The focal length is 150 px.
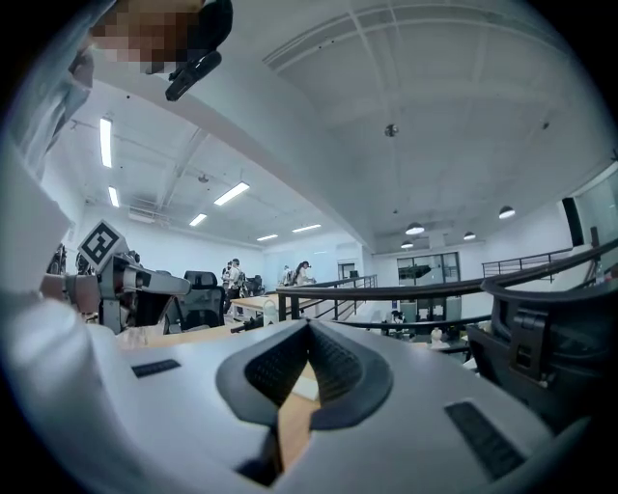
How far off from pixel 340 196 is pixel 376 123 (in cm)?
145.2

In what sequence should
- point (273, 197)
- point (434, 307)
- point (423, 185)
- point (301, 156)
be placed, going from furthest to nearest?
1. point (434, 307)
2. point (273, 197)
3. point (423, 185)
4. point (301, 156)

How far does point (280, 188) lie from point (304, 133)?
2.325 meters

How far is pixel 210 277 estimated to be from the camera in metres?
1.305

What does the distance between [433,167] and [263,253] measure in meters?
6.702

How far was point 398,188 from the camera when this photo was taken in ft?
11.273

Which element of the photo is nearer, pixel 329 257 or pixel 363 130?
pixel 363 130

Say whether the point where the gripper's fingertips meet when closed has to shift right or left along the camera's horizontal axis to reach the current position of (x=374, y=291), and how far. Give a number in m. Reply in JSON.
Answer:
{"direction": "right", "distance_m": 0.387}

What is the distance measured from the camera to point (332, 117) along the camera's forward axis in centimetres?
187.8

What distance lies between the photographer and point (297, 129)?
1.544 m

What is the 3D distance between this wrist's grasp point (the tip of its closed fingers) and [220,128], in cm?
133.9

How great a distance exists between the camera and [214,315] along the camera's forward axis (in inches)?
46.95

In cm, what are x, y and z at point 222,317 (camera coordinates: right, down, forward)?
(-88.7, 72.5, 124.5)

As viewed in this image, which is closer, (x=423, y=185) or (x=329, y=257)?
(x=423, y=185)

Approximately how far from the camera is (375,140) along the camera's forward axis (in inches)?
87.51

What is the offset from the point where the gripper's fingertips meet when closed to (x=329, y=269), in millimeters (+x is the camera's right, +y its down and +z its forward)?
(712, 823, 5191)

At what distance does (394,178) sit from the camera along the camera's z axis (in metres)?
3.119

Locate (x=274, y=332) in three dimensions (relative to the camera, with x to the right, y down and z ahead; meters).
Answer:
(-0.023, 0.056, 0.085)

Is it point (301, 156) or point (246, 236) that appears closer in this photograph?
point (301, 156)

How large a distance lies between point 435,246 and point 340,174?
4718mm

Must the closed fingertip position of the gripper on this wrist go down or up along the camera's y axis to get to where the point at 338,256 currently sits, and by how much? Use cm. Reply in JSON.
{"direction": "down", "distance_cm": 32.5}

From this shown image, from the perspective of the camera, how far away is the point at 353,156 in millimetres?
2667

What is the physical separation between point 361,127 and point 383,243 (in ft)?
15.090

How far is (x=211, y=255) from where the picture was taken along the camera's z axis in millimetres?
5204

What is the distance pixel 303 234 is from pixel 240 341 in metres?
6.024

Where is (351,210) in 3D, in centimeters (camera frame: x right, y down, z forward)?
(93.3, -79.9, 316.6)

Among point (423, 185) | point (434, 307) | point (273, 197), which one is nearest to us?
point (423, 185)
